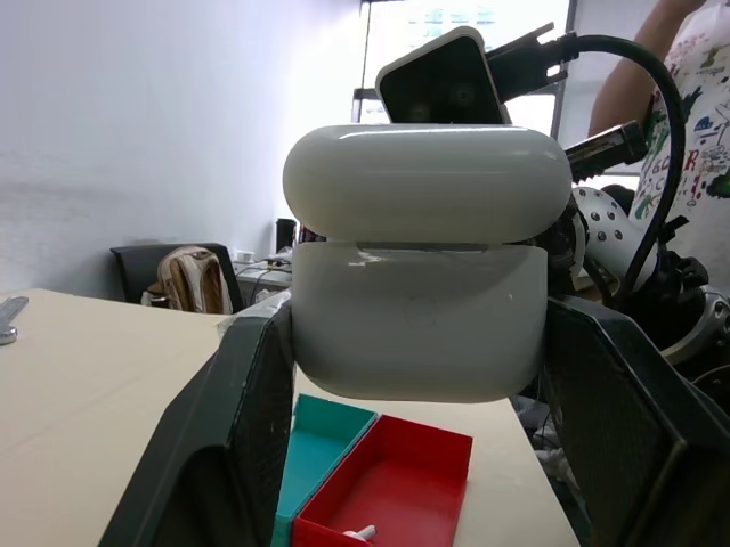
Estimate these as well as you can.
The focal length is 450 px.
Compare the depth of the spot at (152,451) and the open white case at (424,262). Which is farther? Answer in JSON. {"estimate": "open white case at (424,262)"}
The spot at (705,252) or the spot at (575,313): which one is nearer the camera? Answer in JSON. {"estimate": "spot at (575,313)"}
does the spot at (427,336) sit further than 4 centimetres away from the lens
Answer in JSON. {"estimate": true}
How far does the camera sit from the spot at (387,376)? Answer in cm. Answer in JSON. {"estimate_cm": 8.7}
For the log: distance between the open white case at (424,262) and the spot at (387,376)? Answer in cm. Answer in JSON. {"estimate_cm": 2.3}
